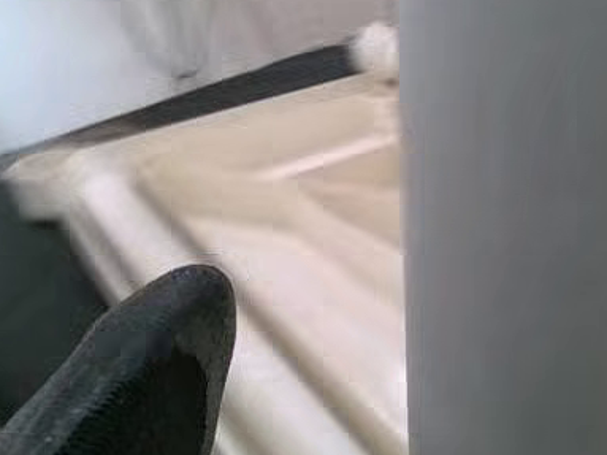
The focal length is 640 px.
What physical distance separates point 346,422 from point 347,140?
25.4 centimetres

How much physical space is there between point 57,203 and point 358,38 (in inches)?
11.20

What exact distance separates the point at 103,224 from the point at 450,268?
0.326 meters

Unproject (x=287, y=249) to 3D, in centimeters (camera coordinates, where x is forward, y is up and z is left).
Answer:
(32.2, -1.1, 0.7)

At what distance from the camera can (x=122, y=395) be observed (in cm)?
6.7

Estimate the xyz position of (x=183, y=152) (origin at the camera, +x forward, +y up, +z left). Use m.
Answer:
(0.489, 0.055, 0.088)

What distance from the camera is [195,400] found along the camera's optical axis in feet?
0.268

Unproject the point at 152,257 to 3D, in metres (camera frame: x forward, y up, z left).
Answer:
(0.310, -0.014, 0.069)

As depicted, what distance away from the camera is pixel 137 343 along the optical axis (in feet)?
0.242

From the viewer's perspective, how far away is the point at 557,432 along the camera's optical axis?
5.5 centimetres

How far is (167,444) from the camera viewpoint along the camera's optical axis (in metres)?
0.074

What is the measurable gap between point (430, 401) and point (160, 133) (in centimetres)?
46.5

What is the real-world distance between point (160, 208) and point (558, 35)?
308 mm

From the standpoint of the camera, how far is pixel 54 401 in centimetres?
6.6

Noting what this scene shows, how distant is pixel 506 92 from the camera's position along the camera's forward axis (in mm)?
46

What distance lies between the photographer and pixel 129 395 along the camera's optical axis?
0.068 meters

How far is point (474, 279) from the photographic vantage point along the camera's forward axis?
5.4cm

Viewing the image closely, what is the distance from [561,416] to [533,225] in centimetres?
1.8
